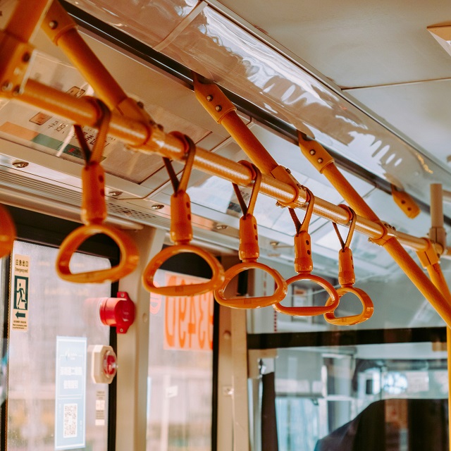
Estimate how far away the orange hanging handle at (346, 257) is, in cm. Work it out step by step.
Opposite edges: (350, 208), (339, 326)
True size ≈ 36.9 cm
Size in the image = √((350 − 339)² + (326 − 208)²) = 119 px
Focal length ≈ 680 px
Distance from the camera = focal length × true size / size in the image = 680 × 36.9 / 119 = 210.9 cm
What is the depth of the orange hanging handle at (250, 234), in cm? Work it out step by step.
Opposite edges: (252, 164), (227, 307)
True size ≈ 35.9 cm
Size in the image = √((252 − 227)² + (307 − 164)²) = 145 px
Distance from the camera = focal length × true size / size in the image = 680 × 35.9 / 145 = 168.4 cm
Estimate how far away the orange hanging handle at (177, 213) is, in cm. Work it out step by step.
Opposite edges: (189, 137), (160, 295)
True size ≈ 34.2 cm
Size in the image = √((189 − 160)² + (295 − 137)²) = 161 px
Distance from the camera = focal length × true size / size in the image = 680 × 34.2 / 161 = 144.4 cm
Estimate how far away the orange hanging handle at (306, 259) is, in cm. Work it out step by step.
Opposite edges: (311, 191), (291, 316)
True size ≈ 35.6 cm
Size in the image = √((311 − 291)² + (316 − 191)²) = 127 px
Distance from the camera = focal length × true size / size in the image = 680 × 35.6 / 127 = 190.6 cm
